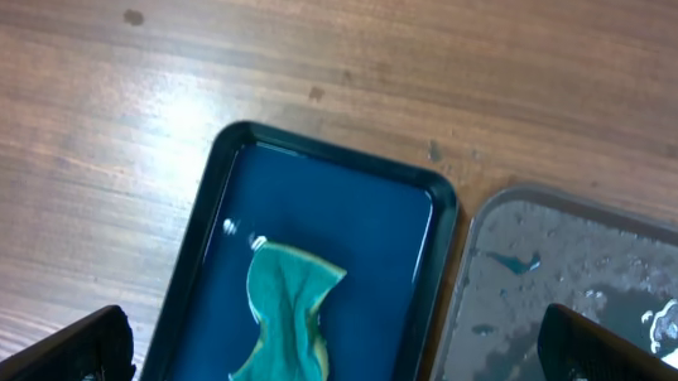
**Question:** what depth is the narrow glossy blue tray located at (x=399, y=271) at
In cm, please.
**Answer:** It's 33.2 cm away.

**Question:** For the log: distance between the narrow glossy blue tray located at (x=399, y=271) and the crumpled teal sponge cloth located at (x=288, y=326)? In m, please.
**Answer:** About 0.097 m.

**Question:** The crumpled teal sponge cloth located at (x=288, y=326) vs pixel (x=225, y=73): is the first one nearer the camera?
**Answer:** Yep.

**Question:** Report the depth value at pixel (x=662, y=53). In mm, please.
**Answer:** The depth is 356 mm.

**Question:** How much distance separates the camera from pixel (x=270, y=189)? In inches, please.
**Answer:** It's about 13.3 in away.

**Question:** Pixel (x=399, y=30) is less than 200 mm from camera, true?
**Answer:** Nope.

